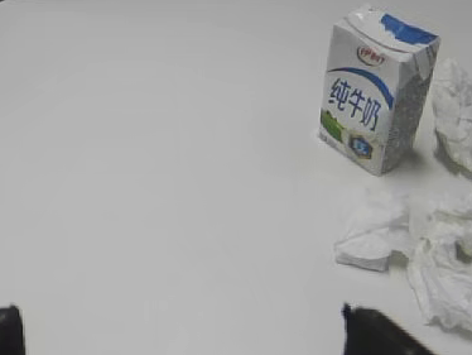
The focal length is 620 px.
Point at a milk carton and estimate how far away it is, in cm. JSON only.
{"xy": [375, 94], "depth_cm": 45.0}
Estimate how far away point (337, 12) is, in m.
0.64
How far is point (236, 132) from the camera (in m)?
0.53
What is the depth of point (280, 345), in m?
0.39
